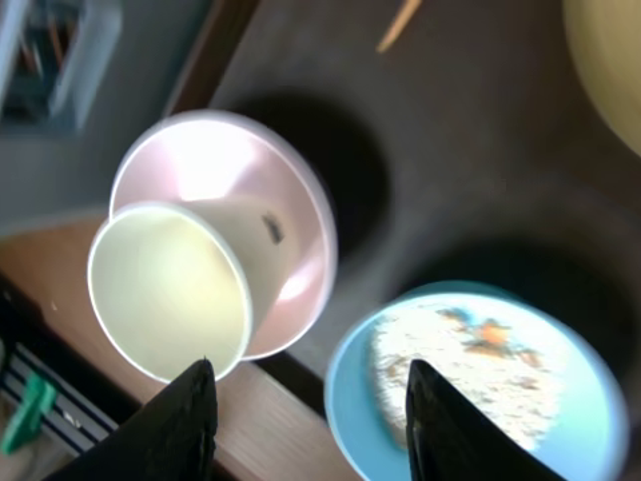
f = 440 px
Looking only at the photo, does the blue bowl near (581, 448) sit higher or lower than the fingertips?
lower
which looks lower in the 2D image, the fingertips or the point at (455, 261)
the fingertips
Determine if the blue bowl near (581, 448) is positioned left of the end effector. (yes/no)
no
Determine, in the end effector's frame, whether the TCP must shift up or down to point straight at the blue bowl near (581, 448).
down
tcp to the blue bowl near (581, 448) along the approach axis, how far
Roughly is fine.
about 7 centimeters
